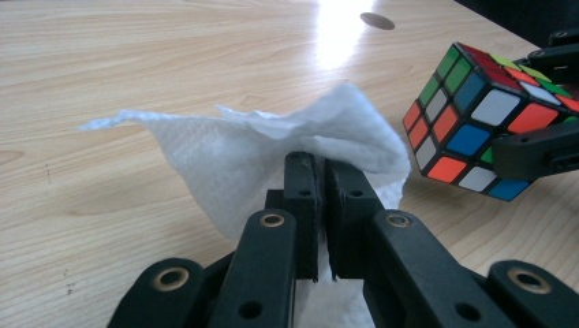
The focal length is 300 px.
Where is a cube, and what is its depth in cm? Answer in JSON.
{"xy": [488, 99], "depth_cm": 12.7}
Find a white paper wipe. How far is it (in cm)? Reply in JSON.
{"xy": [226, 152], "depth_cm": 10.6}
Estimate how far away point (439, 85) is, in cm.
16.4
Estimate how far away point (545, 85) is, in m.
0.146
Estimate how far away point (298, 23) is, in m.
0.346
